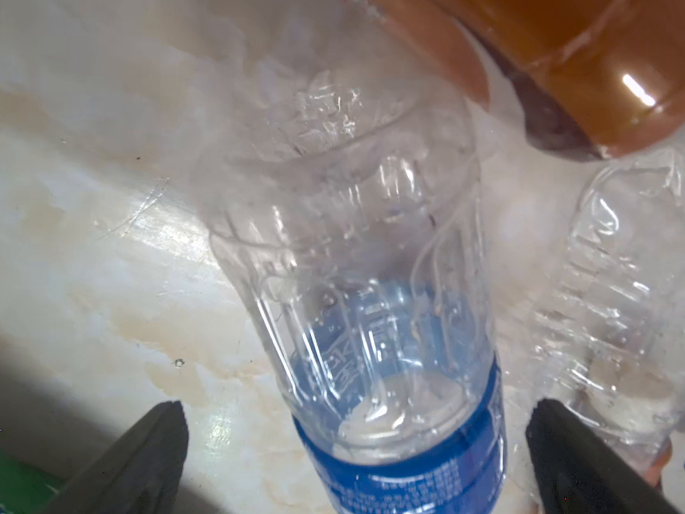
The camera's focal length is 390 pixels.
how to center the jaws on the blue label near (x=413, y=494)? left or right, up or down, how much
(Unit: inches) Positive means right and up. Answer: 0.6, -0.7
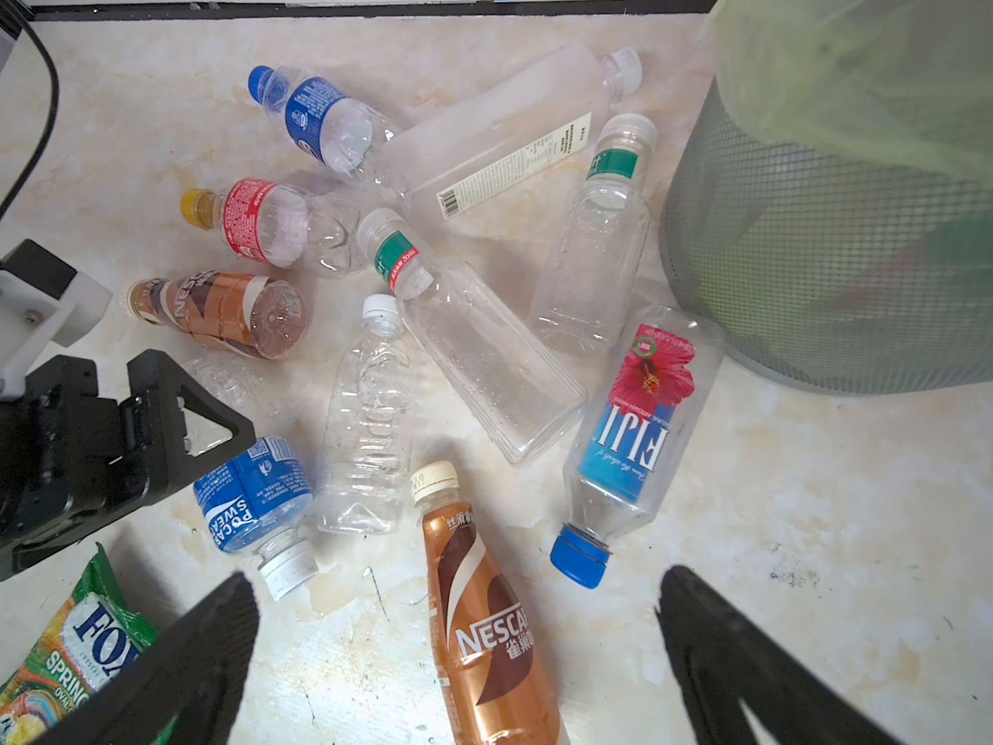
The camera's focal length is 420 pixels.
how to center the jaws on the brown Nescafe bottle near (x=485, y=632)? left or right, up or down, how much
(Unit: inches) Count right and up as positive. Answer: 0.7, -5.5
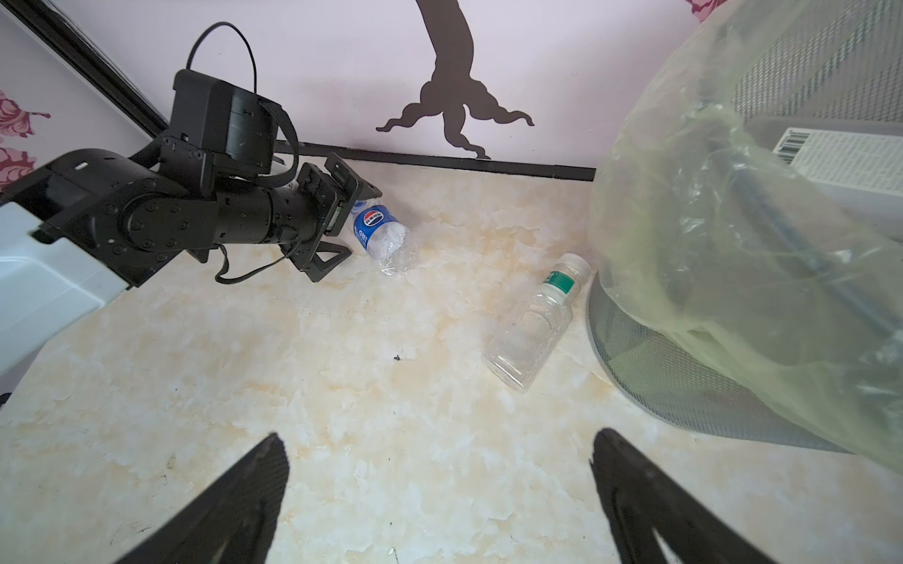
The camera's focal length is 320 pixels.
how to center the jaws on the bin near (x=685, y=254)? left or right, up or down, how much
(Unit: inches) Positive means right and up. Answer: 4.5, 1.1
